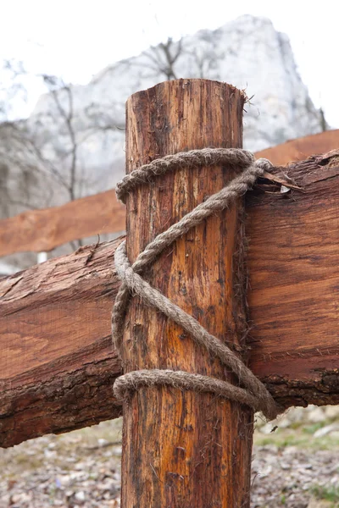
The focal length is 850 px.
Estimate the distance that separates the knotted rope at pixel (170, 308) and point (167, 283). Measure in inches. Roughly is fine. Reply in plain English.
A straight line from the knotted rope at pixel (170, 308) to point (167, 283) would be 1 inch long.
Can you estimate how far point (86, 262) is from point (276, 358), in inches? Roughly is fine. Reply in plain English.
From point (276, 358) to point (86, 262) it is 9 inches.
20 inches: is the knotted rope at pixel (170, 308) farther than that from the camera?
Yes
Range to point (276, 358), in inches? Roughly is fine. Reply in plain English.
The estimated depth of point (276, 358) from the camera is 32 inches.
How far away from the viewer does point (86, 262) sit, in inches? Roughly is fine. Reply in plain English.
The distance from the camera to point (86, 262) is 35 inches.
